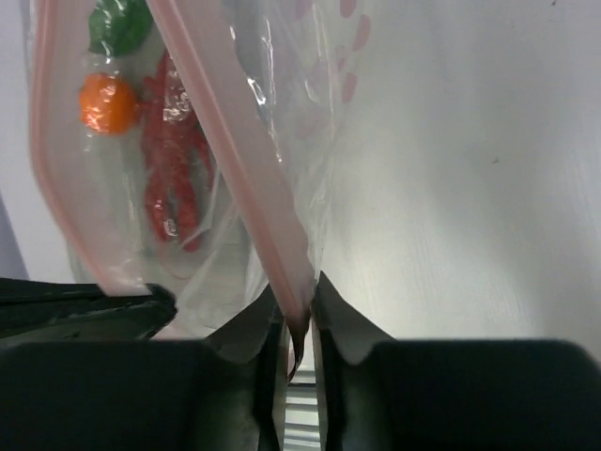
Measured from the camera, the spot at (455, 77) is 12.5 inches away.
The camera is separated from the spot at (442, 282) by 14.1 inches.
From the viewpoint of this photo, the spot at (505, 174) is 12.4 inches away.
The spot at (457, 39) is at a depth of 12.2 inches.
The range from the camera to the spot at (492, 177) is 12.6 inches.
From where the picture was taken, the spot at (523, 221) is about 12.4 inches away.
